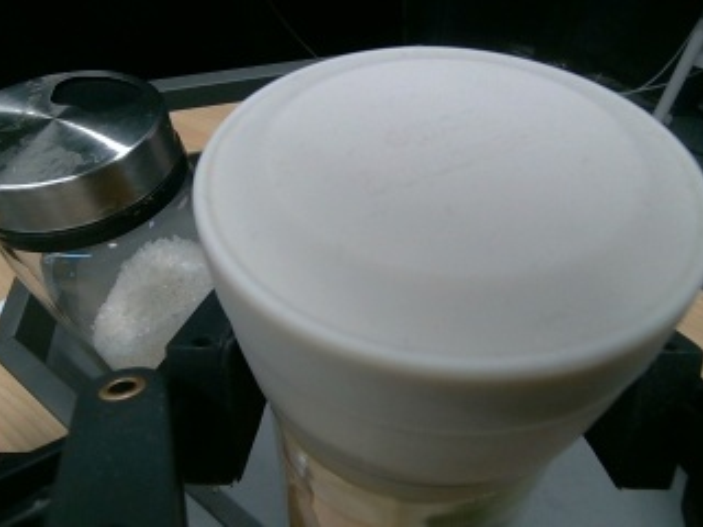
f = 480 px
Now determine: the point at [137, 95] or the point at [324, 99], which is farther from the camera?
the point at [137, 95]

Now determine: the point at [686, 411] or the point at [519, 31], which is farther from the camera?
the point at [519, 31]

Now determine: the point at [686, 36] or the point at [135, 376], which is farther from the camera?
the point at [686, 36]

